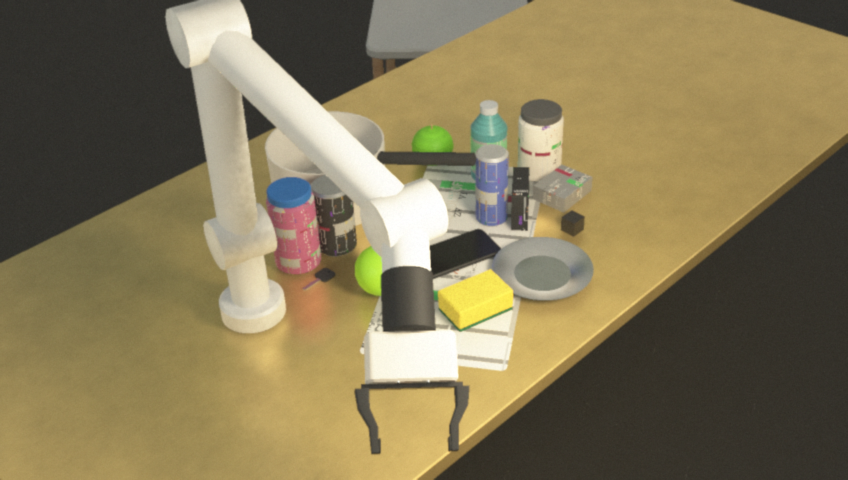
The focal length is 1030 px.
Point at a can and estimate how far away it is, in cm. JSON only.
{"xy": [491, 185], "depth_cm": 166.2}
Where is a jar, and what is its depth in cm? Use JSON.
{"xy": [294, 225], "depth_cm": 157.1}
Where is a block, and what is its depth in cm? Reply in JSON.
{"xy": [572, 223], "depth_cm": 167.6}
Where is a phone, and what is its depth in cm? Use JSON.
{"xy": [461, 252], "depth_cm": 165.3}
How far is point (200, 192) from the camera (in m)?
1.830
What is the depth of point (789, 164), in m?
1.836
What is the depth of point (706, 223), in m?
1.706
